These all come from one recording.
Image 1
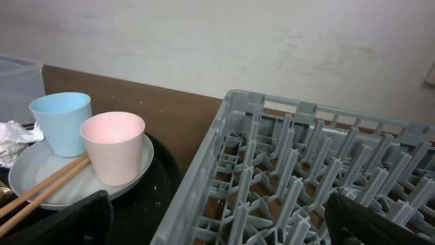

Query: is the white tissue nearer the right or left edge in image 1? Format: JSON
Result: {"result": "left"}
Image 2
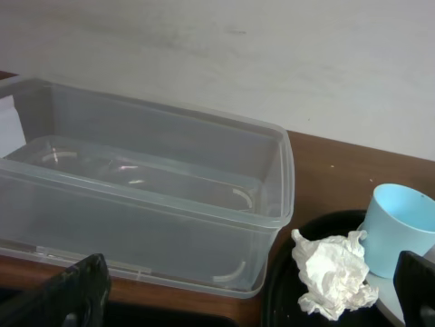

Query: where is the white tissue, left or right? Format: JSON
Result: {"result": "right"}
